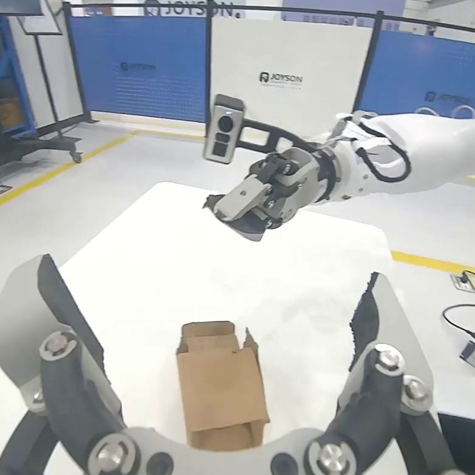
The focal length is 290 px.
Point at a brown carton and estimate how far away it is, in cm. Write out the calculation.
Position in the image: (220, 377)
Edges: (181, 391), (261, 380)
Span in pixels = sqrt((261 - 181)^2 + (391 - 380)^2) = 81 px
True span: about 7.9 cm
Distance from the camera = focal length * true span / span in pixels = 290 * 7.9 / 81 = 28.3 cm
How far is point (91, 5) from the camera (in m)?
2.751
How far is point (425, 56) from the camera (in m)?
2.261
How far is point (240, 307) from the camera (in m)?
0.467
